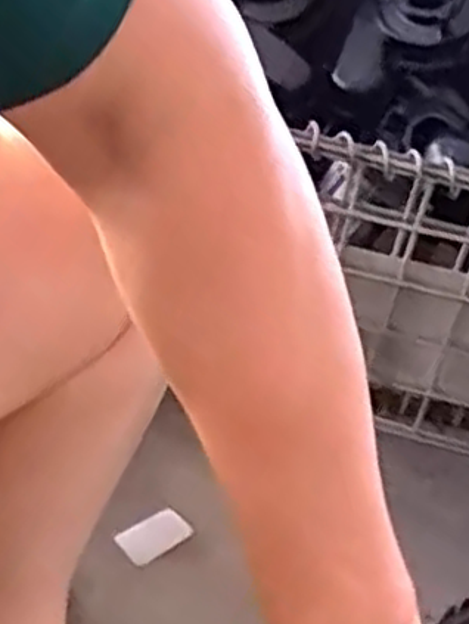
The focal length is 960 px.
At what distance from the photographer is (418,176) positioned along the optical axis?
0.671 m

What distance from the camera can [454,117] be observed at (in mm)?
1054

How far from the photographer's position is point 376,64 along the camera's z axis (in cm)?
108.7

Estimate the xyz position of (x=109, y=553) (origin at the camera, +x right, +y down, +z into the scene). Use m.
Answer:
(-0.114, 0.222, 0.878)

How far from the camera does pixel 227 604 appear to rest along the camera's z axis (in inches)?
33.77

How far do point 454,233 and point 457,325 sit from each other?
0.077 meters

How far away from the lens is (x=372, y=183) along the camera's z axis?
0.691 metres

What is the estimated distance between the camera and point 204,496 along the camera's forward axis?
36.30 inches

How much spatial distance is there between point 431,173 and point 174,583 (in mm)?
443

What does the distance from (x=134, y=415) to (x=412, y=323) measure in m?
0.287

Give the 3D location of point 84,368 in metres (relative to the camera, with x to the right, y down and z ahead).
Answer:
(-0.082, 0.031, 0.529)

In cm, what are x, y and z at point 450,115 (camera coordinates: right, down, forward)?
(23.9, -21.7, 105.8)

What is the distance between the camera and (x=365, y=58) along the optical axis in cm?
109.6

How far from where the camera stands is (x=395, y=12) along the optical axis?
1022 mm

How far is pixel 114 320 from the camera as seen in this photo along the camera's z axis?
0.521 m

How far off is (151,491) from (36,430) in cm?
40.0
